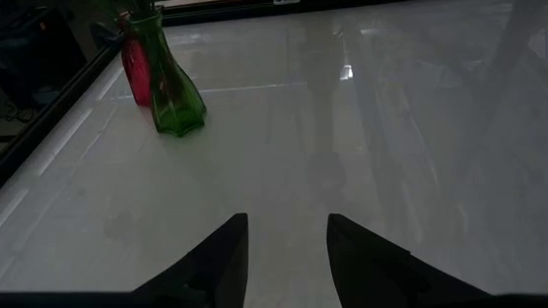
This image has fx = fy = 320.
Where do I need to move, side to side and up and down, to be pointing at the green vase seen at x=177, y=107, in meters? left by 0.104; up by 0.006
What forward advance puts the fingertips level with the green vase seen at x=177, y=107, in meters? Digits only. 0.256
